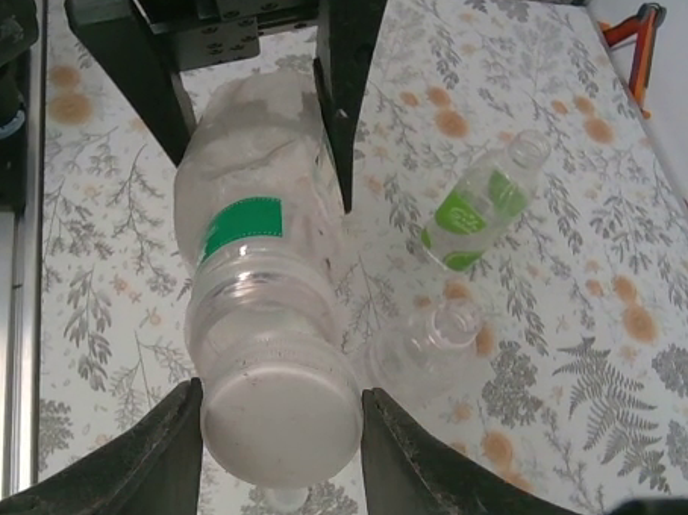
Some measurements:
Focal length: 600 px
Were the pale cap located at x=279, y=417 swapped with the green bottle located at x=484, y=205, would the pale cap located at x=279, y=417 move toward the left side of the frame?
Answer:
No
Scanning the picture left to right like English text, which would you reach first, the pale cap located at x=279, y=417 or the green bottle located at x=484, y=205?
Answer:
The pale cap
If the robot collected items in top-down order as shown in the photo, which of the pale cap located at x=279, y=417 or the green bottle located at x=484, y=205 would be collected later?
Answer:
The pale cap
